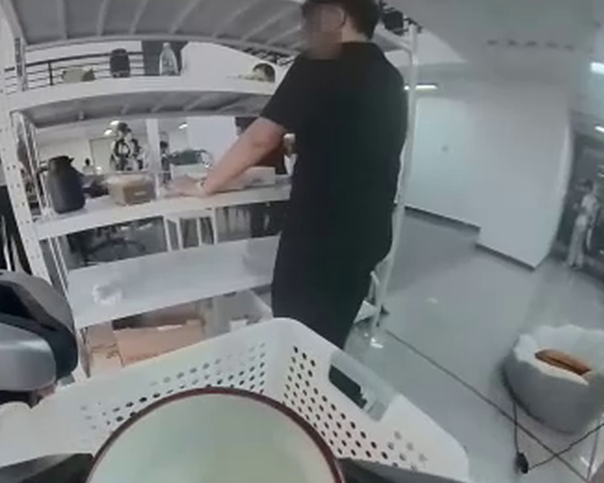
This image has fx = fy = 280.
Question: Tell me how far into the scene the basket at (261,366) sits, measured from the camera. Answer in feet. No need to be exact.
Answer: 1ft.

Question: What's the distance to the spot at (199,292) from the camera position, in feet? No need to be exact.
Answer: 4ft.

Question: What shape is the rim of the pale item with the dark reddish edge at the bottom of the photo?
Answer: Round

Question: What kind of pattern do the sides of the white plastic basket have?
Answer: The sides are covered with rows of small holes.

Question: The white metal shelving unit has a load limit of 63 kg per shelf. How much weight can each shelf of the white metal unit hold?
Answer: 63 kg

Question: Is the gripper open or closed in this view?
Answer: It looks open.

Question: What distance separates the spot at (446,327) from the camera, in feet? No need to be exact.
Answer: 8ft.

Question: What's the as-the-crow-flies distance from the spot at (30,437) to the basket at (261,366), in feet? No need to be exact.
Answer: 1ft.

